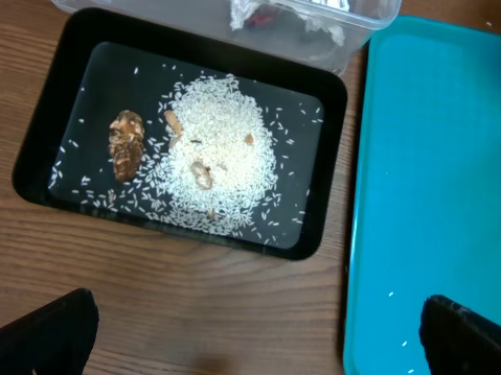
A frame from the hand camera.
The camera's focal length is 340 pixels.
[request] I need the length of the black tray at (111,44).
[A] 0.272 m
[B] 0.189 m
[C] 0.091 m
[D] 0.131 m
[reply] A
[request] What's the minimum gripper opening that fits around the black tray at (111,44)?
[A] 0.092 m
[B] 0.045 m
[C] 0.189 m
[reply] C
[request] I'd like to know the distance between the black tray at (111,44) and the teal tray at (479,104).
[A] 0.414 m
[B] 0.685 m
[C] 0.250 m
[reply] A
